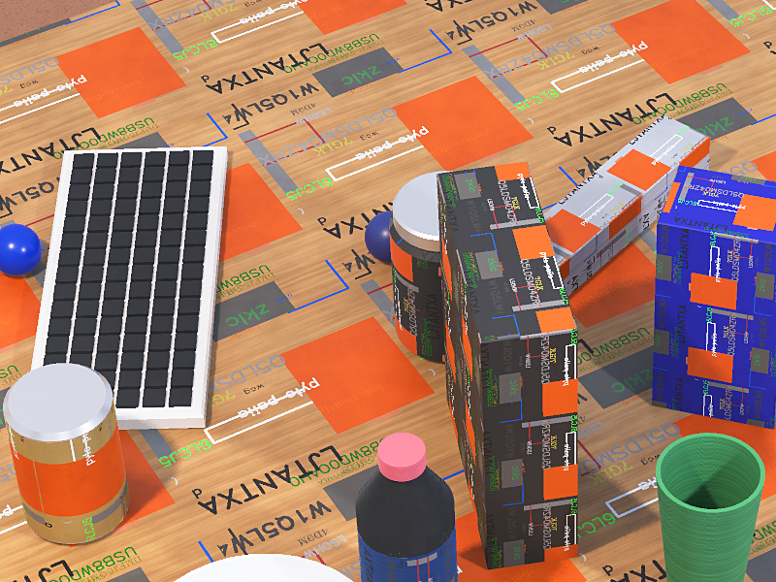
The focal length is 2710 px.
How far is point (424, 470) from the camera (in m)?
1.704
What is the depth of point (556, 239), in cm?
201.6
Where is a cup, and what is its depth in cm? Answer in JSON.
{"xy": [717, 488], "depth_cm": 178.3}
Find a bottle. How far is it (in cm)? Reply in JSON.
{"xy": [405, 518], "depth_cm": 170.0}
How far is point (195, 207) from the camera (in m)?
2.095
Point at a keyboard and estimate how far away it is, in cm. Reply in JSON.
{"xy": [137, 277], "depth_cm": 203.8}
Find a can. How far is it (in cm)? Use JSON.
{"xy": [67, 452], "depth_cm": 180.1}
